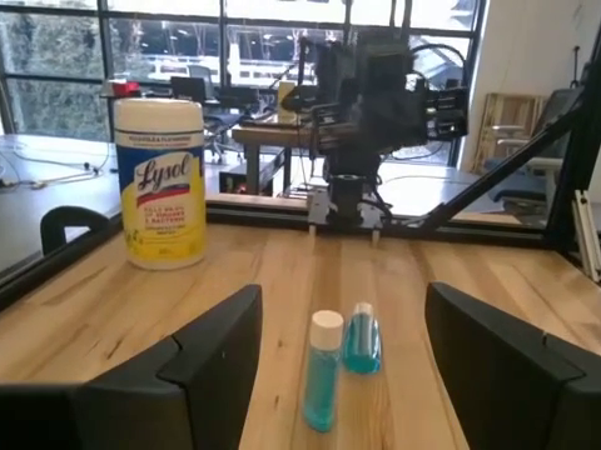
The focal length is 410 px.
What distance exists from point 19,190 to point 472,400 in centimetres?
451.3

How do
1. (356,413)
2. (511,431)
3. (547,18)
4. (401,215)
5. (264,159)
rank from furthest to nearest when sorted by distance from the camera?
1. (547,18)
2. (264,159)
3. (401,215)
4. (356,413)
5. (511,431)

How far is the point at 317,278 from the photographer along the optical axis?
540mm

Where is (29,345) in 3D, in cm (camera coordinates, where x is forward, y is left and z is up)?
(38.1, 25.3, -11.3)

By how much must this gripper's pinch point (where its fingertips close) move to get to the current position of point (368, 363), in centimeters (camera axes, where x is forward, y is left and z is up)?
(25.2, -4.8, -10.4)

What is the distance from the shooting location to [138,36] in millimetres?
4447

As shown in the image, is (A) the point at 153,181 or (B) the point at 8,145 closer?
(A) the point at 153,181

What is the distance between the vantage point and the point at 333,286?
1.692ft

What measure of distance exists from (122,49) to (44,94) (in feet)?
3.741

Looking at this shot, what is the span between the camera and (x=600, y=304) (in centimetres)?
50.2

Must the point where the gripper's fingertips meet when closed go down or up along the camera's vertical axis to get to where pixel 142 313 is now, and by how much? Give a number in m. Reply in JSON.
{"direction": "down", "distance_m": 0.075}

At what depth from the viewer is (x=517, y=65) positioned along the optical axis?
3990 millimetres

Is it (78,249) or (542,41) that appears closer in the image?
(78,249)

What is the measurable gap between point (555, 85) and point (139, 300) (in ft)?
15.297

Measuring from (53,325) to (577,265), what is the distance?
71.3 centimetres

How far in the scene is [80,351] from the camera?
14.81 inches

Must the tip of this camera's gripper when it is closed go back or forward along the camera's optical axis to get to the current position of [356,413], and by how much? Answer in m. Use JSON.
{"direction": "forward", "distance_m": 0.211}

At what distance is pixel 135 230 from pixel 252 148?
1547mm

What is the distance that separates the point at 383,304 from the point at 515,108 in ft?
14.209

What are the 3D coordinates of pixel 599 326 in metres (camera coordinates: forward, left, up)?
(0.452, -0.345, -0.118)

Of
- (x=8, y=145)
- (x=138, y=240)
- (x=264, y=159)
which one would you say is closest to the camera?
(x=138, y=240)

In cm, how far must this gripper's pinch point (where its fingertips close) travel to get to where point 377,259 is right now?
50.4

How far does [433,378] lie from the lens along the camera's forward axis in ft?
1.188

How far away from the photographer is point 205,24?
4.278 m

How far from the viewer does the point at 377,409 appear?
325 millimetres

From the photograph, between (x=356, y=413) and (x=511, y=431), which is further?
(x=356, y=413)

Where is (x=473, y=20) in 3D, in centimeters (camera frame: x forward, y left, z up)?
(405.6, -176.5, 208.2)
